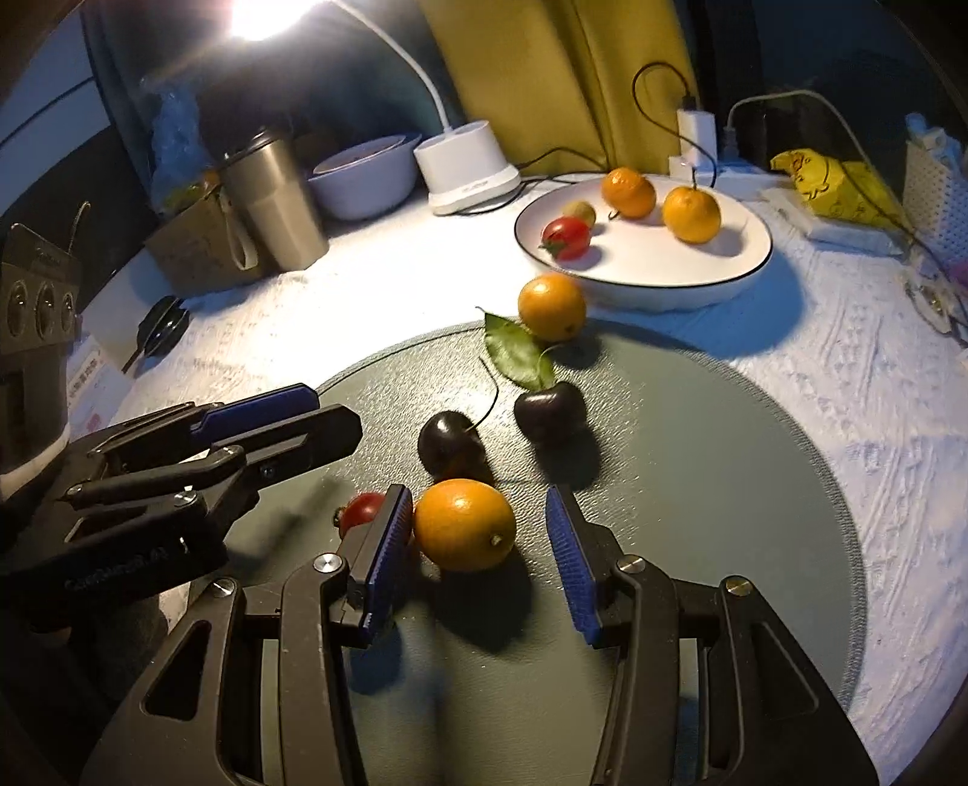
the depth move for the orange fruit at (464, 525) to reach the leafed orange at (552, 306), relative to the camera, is farther
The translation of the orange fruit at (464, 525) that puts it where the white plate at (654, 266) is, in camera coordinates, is 11.5 cm to the right, 11.9 cm up and 10.7 cm forward.
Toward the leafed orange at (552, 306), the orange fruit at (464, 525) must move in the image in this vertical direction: up.
